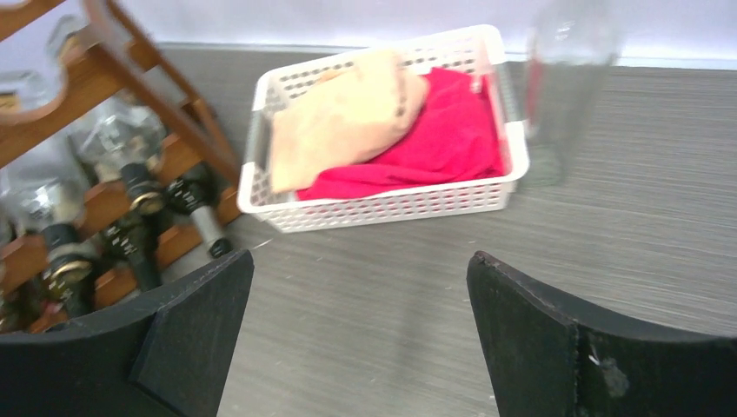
<question>If this photo were flipped horizontally, which side would the wine rack at (106, 64) be on, right or left?
A) left
B) right</question>
<answer>B</answer>
<question>To spot the wine rack at (106, 64) near the beginning of an edge-to-edge sweep of the photo, should the sweep begin at the right or left edge?
A) right
B) left</question>
<answer>B</answer>
